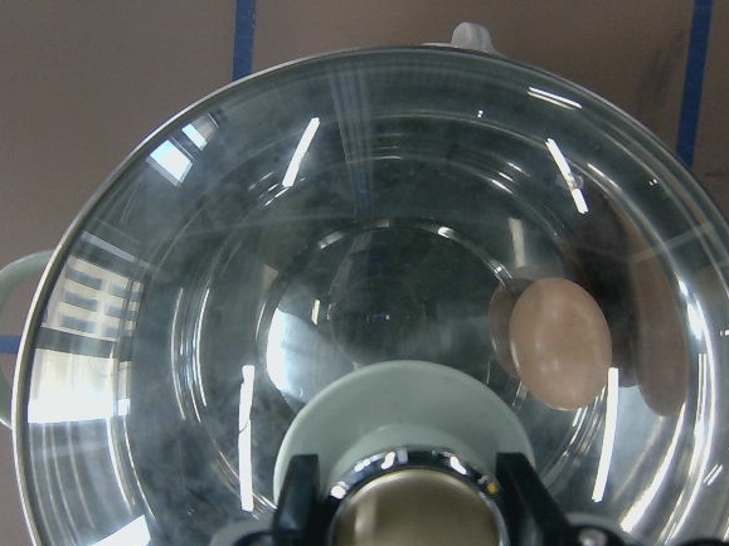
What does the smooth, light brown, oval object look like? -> It looks like an egg.
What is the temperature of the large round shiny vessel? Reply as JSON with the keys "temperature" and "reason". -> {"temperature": null, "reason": "The photo can't show how hot or cold it is."}
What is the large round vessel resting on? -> It is resting on a brown surface marked with blue lines.
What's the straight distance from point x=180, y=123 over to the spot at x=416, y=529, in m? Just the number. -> 0.133
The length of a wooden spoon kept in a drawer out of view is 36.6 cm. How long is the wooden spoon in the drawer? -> The wooden spoon is 36.6 cm long.
